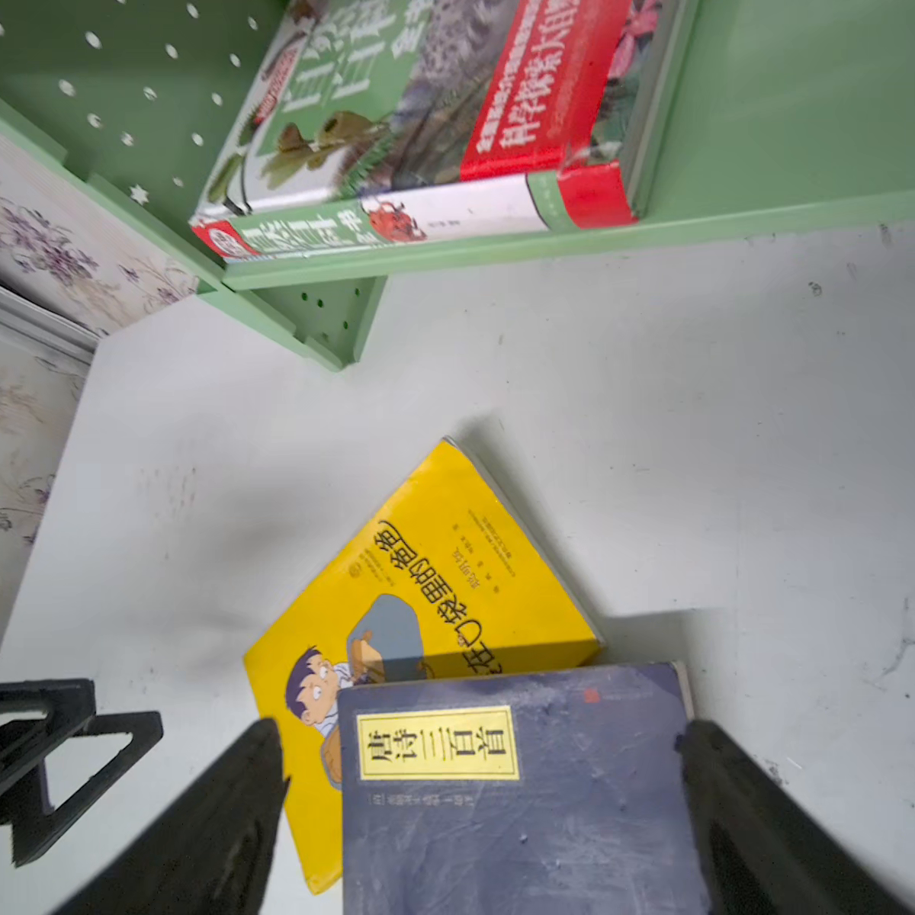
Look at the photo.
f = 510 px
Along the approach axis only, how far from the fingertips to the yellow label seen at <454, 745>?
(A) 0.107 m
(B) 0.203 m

A

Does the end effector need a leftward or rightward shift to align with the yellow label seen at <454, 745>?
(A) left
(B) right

A

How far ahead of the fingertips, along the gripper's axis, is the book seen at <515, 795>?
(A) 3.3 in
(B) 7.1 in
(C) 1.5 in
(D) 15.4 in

A

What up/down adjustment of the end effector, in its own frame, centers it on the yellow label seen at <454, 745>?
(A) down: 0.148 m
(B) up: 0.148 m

A

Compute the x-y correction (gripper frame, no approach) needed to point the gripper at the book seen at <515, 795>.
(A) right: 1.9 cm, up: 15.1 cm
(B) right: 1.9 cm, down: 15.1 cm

B

